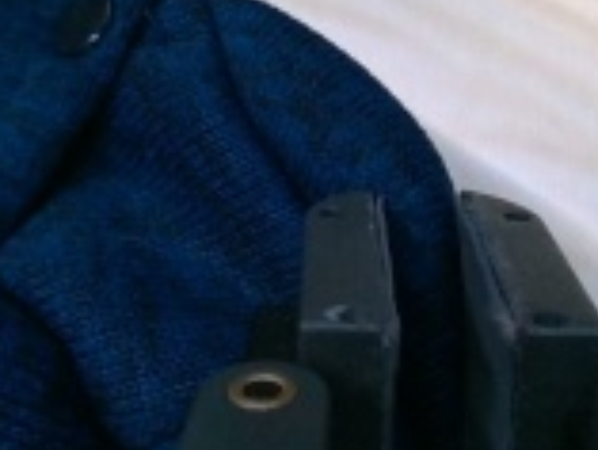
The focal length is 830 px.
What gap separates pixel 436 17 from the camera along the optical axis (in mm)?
198

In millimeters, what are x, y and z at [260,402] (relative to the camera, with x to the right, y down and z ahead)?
(-3, 14, 66)

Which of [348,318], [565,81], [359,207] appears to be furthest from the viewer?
[565,81]

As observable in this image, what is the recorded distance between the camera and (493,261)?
0.282 ft

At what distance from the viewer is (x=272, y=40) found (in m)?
0.11

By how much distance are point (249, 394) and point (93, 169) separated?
2.16 inches

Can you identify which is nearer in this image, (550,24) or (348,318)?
(348,318)

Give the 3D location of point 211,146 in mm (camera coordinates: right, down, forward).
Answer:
(-11, -10, 103)

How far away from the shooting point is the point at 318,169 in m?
0.10

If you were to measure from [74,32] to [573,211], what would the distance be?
4.20 inches

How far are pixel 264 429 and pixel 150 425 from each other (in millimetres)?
32

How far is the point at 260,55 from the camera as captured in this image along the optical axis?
0.361 feet

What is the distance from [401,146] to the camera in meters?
0.10

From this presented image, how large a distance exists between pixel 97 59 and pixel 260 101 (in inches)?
0.95

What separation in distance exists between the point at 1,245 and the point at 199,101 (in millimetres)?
30

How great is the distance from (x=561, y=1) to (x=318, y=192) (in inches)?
4.83

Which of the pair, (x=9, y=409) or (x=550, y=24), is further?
(x=550, y=24)

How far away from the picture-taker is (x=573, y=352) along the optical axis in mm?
71

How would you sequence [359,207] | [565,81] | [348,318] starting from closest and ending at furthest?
[348,318]
[359,207]
[565,81]

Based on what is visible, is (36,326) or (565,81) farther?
(565,81)

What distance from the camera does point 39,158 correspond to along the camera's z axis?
10.7 cm

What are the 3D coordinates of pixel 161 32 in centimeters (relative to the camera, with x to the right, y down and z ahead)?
(-1.9, -2.7, 11.7)

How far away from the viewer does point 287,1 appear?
20.8 cm
